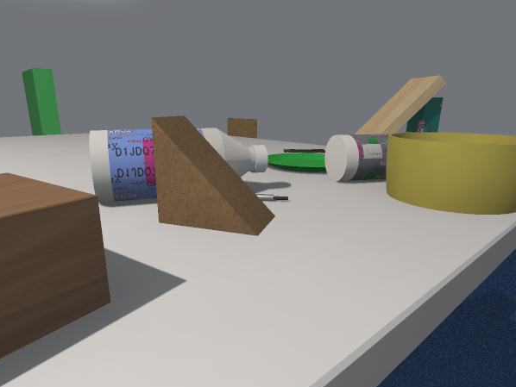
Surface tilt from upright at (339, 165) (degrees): 0°
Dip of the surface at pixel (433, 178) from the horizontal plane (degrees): 86°
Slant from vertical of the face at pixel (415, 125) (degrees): 0°
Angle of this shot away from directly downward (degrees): 76°
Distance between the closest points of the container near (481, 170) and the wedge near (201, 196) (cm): 13.4 centimeters
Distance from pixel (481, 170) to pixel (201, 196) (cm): 23.0 centimeters
